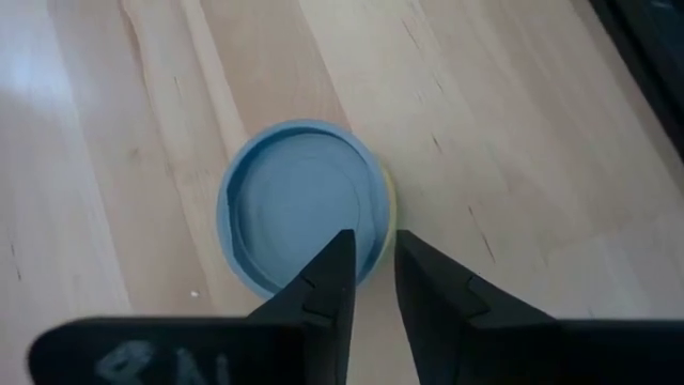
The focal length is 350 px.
Camera distance of pixel (513,249) (centimetres)? Round it. Answer in a sentence.
That's 13 centimetres.
Camera distance of pixel (258,92) (centimetres)? Round it. Answer in a sentence.
That's 16 centimetres.
Camera distance of pixel (25,20) (centimetres)? Round it. Answer in a sentence.
That's 22 centimetres.
